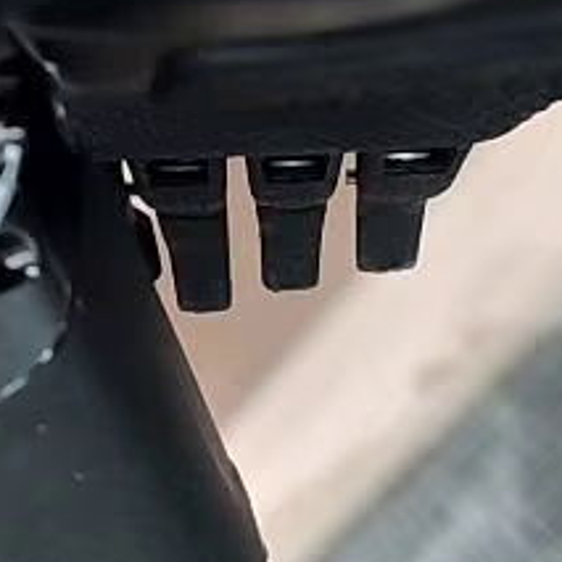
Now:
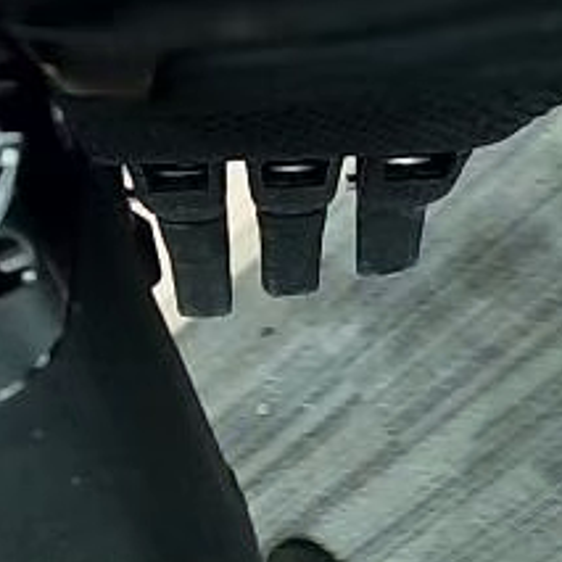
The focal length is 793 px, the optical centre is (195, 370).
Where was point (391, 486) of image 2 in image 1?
out of view
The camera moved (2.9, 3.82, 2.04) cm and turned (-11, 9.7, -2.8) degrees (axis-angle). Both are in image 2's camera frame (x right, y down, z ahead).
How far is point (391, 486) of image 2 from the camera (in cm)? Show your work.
Match in image 1: out of view, so can't triangulate
Depth by eye ≈ 60.0 cm
